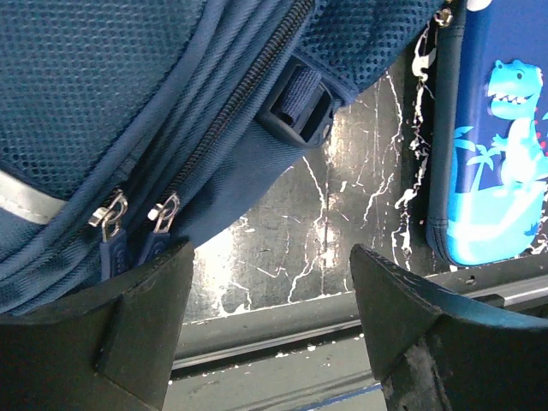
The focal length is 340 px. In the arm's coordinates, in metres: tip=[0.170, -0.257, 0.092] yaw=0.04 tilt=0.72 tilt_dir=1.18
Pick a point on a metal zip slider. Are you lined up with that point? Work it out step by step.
Metal zip slider: at (163, 213)
Going straight down, the gripper lands at: (229, 211)
Error right in the picture ≈ -0.044 m
Error up in the picture ≈ 0.023 m
Picture right, in the arm's axes = (cos(yaw), sin(yaw)) = (cos(0.04), sin(0.04)) = (0.999, 0.040)
Picture up, in the arm's axes = (-sin(yaw), cos(yaw)) = (-0.040, 0.999)
Move = error right · picture right + error up · picture up = -0.044 · (0.999, 0.040) + 0.023 · (-0.040, 0.999) = (-0.045, 0.021) m
Goal = tip + move = (0.170, -0.257) + (-0.045, 0.021) = (0.125, -0.236) m
Distance to move = √((-0.045)² + 0.021²) = 0.050 m
Lined up (within 0.02 m)? 0.050 ≥ 0.02, so no
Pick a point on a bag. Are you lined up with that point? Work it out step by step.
Bag: at (160, 111)
Going straight down, the gripper lands at: (229, 211)
Error right in the picture ≈ -0.044 m
Error up in the picture ≈ 0.058 m
Picture right, in the arm's axes = (cos(yaw), sin(yaw)) = (cos(0.04), sin(0.04)) = (0.999, 0.040)
Picture up, in the arm's axes = (-sin(yaw), cos(yaw)) = (-0.040, 0.999)
Move = error right · picture right + error up · picture up = -0.044 · (0.999, 0.040) + 0.058 · (-0.040, 0.999) = (-0.046, 0.056) m
Goal = tip + move = (0.170, -0.257) + (-0.046, 0.056) = (0.124, -0.201) m
Distance to move = √((-0.046)² + 0.056²) = 0.072 m
Lined up (within 0.02 m)? 0.072 ≥ 0.02, so no
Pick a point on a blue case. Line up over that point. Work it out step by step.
Blue case: at (490, 162)
Going straight down, the gripper lands at: (229, 211)
Error right in the picture ≈ 0.183 m
Error up in the picture ≈ 0.035 m
Picture right, in the arm's axes = (cos(yaw), sin(yaw)) = (cos(0.04), sin(0.04)) = (0.999, 0.040)
Picture up, in the arm's axes = (-sin(yaw), cos(yaw)) = (-0.040, 0.999)
Move = error right · picture right + error up · picture up = 0.183 · (0.999, 0.040) + 0.035 · (-0.040, 0.999) = (0.181, 0.042) m
Goal = tip + move = (0.170, -0.257) + (0.181, 0.042) = (0.351, -0.215) m
Distance to move = √(0.181² + 0.042²) = 0.186 m
Lined up before the move (within 0.02 m)? 0.186 ≥ 0.02, so no
